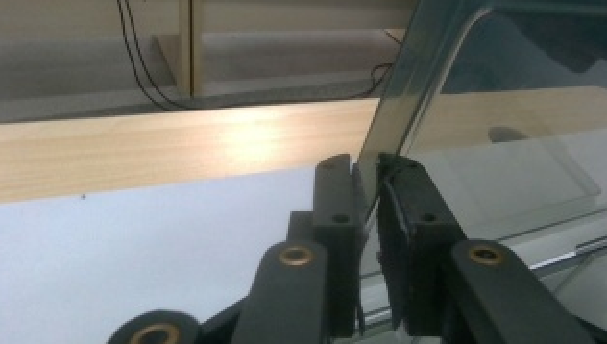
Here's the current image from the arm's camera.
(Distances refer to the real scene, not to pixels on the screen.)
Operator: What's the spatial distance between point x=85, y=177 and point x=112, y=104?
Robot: approximately 126.9 centimetres
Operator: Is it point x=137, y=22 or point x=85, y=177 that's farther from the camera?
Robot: point x=137, y=22
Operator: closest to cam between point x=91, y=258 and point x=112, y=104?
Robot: point x=91, y=258
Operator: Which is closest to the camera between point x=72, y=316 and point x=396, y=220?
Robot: point x=396, y=220
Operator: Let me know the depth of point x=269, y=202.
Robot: approximately 24.4 centimetres
